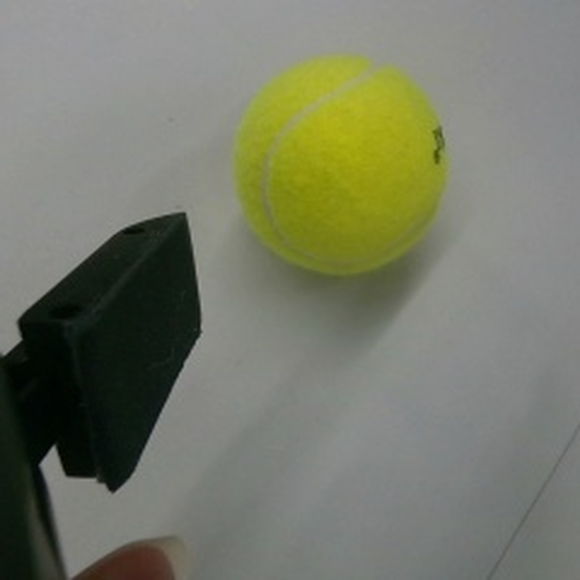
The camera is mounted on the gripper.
width (the ball): 2 inches
the ball z-depth: 5 inches
